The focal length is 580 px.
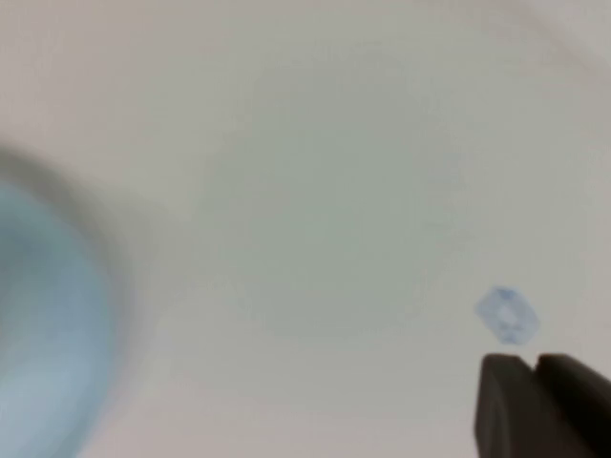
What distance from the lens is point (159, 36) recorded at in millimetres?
337

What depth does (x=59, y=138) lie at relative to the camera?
0.322 meters

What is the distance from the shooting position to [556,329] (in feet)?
1.463

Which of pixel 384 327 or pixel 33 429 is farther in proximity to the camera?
pixel 384 327

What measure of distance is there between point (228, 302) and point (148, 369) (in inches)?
2.43

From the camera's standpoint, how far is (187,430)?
36.0cm

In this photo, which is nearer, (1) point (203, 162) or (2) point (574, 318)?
(1) point (203, 162)

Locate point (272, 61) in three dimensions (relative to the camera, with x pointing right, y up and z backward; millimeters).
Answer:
(-16, 109, -360)

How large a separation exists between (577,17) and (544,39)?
0.027 metres

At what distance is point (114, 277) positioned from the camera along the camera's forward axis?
33.7cm

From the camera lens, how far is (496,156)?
418mm

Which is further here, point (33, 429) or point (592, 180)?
point (592, 180)

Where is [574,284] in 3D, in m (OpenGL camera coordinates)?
(0.213, -0.038, -0.448)

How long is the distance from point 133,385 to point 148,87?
0.177 meters

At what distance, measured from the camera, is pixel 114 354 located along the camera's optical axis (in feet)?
1.120

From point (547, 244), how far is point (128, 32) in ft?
1.074

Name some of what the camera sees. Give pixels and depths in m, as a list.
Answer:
- plate [44,324]: 0.323 m

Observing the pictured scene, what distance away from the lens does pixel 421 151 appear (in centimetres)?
39.9
